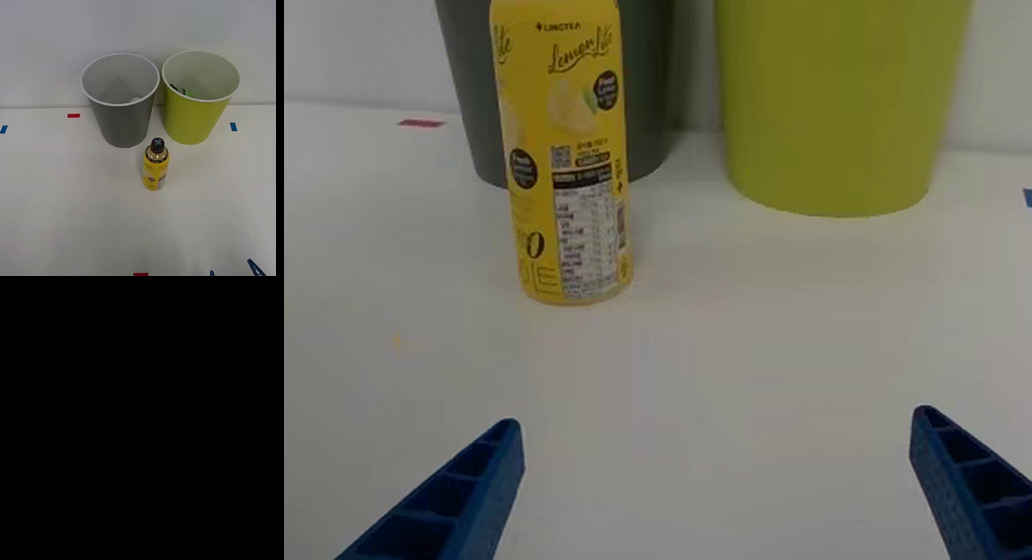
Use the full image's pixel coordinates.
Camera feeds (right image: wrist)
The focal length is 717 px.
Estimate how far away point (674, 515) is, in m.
0.261
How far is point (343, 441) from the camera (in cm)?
29.4
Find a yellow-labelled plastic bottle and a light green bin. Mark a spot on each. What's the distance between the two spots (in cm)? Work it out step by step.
Yellow-labelled plastic bottle: pixel (562, 120), depth: about 34.2 cm
Light green bin: pixel (846, 35), depth: about 44.1 cm
Gap in the image plane: about 16.8 cm
Depth gap = 44.1 - 34.2 = 9.9 cm
Straight-line distance = sqrt(gap in the image plane^2 + depth gap^2) = sqrt(16.8^2 + 9.9^2) = 19.5 cm
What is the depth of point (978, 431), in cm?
30.2
